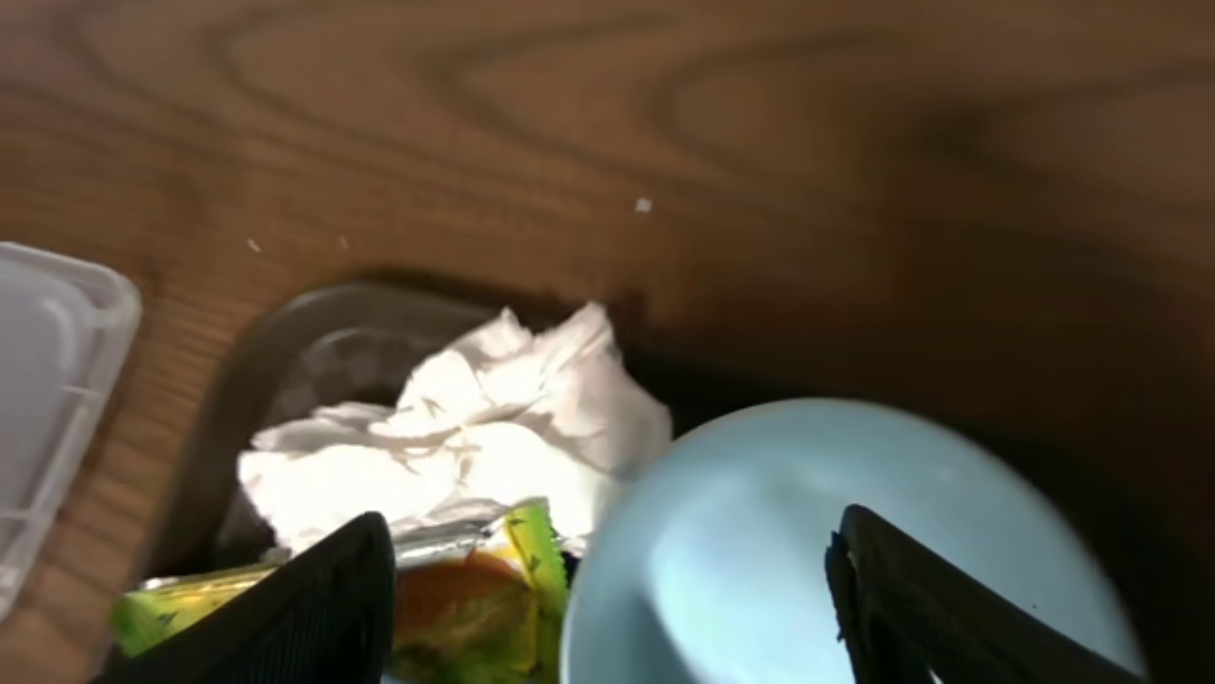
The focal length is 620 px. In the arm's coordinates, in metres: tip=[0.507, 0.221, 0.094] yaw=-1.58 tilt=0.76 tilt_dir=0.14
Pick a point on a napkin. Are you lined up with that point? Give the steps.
Napkin: at (456, 428)
Spot straight below the gripper: (633, 558)
Error right in the image ≈ -0.051 m
Error up in the image ≈ 0.034 m
Image right, in the arm's axes = (cos(yaw), sin(yaw)) = (cos(-1.58), sin(-1.58)) = (-0.009, -1.000)
Image up, in the arm's axes = (-sin(yaw), cos(yaw)) = (1.000, -0.009)
Move = error right × image right + error up × image up = -0.051 × (-0.009, -1.000) + 0.034 × (1.000, -0.009) = (0.034, 0.051) m
New position = tip + move = (0.507, 0.221) + (0.034, 0.051) = (0.541, 0.272) m
Length of the move = √(0.034² + 0.051²) = 0.061 m
Lined up (within 0.02 m)? 0.061 ≥ 0.02, so no
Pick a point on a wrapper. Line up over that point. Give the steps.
Wrapper: at (456, 607)
Spot straight below the gripper: (633, 558)
Error right in the image ≈ -0.053 m
Error up in the image ≈ -0.014 m
Image right, in the arm's axes = (cos(yaw), sin(yaw)) = (cos(-1.58), sin(-1.58)) = (-0.009, -1.000)
Image up, in the arm's axes = (-sin(yaw), cos(yaw)) = (1.000, -0.009)
Move = error right × image right + error up × image up = -0.053 × (-0.009, -1.000) + (-0.014) × (1.000, -0.009) = (-0.014, 0.053) m
New position = tip + move = (0.507, 0.221) + (-0.014, 0.053) = (0.493, 0.274) m
Length of the move = √((-0.014)² + 0.053²) = 0.055 m
Lined up before the move (within 0.02 m)? 0.055 ≥ 0.02, so no
